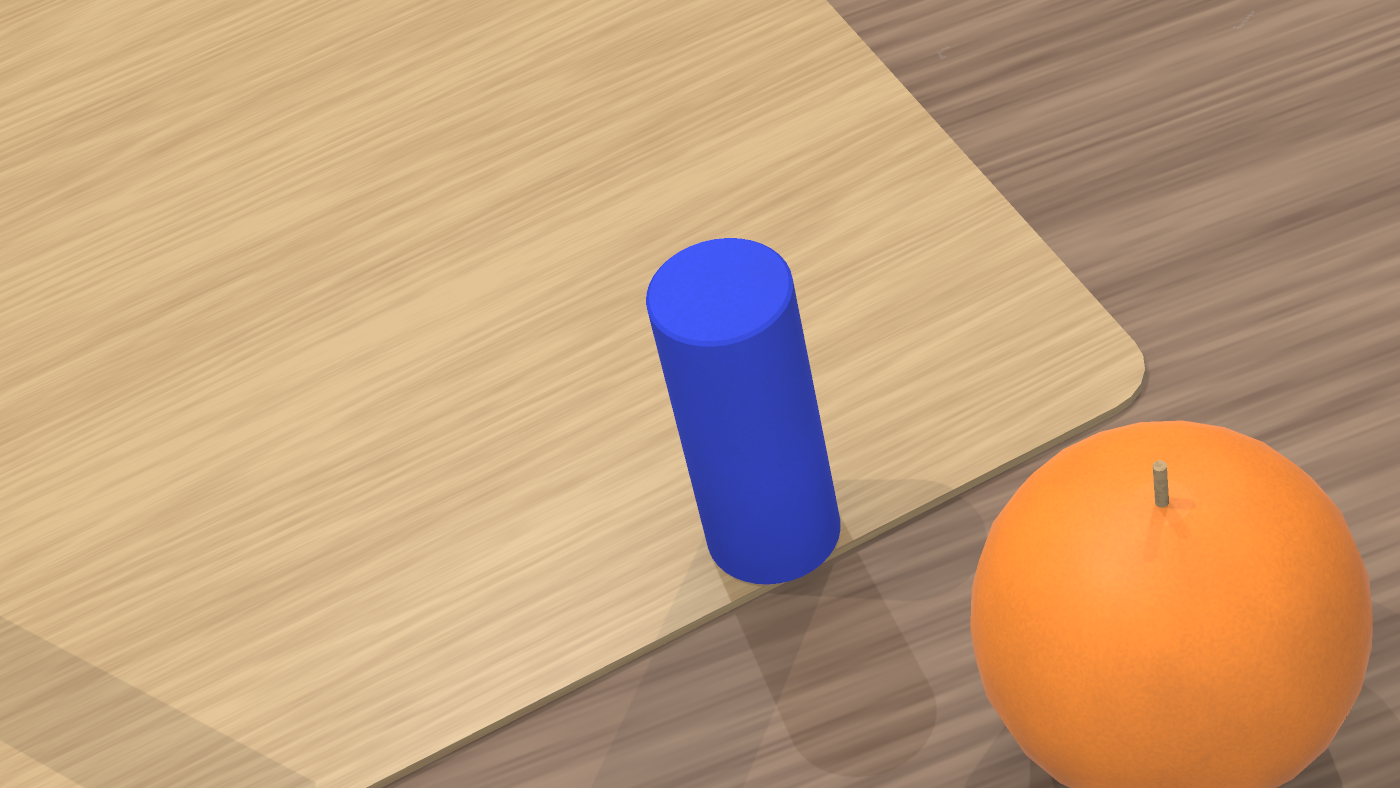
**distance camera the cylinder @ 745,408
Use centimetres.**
55.3

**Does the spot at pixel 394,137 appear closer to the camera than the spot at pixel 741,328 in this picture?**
No

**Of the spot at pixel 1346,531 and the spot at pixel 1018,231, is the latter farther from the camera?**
Yes

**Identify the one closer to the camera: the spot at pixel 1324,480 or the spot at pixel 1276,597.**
spot at pixel 1276,597

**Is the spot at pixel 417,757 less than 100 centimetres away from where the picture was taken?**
Yes

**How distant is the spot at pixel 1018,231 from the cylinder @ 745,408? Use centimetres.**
12.4

